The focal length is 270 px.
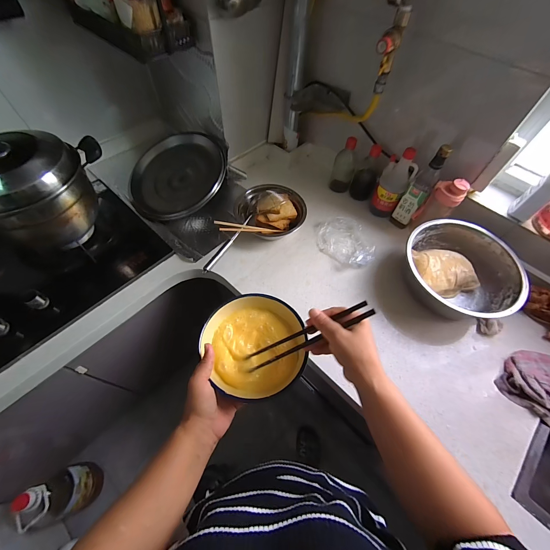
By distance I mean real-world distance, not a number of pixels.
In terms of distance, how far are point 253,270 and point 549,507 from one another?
3.406 feet

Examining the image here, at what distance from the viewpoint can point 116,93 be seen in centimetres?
101.8

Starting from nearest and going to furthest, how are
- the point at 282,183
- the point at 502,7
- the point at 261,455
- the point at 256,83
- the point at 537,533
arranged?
the point at 537,533 → the point at 502,7 → the point at 256,83 → the point at 282,183 → the point at 261,455

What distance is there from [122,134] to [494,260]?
55.71 inches

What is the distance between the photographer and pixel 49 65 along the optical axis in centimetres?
85.4

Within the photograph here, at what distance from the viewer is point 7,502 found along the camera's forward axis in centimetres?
101.4

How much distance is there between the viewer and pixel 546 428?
61.8 centimetres

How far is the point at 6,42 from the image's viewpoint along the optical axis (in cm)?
75.6

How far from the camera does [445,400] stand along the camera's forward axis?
0.641 metres

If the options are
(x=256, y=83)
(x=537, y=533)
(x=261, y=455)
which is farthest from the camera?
(x=261, y=455)

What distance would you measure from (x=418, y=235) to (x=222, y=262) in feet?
1.885

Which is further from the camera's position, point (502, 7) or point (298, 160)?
point (298, 160)

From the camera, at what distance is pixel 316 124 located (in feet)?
3.300

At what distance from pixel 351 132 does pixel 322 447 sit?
4.474 ft

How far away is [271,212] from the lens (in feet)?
2.675

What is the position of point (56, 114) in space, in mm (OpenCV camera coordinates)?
(-763, -559, 934)

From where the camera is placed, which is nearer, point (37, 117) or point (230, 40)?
point (230, 40)

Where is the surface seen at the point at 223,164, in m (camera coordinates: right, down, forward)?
(-0.174, -0.371, 0.900)

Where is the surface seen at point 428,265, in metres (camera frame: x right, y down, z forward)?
(0.429, -0.026, 0.746)

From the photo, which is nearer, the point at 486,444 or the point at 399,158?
the point at 486,444

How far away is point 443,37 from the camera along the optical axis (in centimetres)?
72.1

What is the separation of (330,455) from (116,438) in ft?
4.183

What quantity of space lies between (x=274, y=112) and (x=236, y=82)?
0.666 ft
